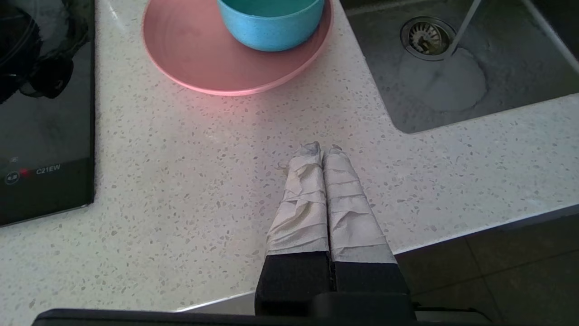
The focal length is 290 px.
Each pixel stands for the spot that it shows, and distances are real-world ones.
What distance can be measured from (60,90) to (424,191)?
0.385 meters

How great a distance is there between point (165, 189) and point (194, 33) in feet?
0.590

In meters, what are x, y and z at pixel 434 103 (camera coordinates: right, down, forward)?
(0.145, -0.065, 0.295)

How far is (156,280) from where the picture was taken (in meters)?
0.247

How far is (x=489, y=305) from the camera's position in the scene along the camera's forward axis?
0.956 meters

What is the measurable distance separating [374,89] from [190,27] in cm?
21.7

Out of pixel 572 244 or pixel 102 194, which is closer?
pixel 102 194

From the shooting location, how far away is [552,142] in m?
0.275

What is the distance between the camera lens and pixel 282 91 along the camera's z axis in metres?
0.305

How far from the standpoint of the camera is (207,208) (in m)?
0.267

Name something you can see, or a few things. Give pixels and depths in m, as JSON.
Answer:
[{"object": "counter", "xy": [180, 181], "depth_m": 0.276}]

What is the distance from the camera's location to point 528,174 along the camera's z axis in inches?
10.40

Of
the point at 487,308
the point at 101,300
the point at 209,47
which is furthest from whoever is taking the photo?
the point at 487,308

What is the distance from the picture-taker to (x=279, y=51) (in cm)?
31.7

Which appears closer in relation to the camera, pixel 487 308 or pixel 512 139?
pixel 512 139

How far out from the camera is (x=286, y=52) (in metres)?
0.312

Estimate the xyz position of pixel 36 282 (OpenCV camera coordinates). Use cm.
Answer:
(-22.0, 9.9, 24.8)
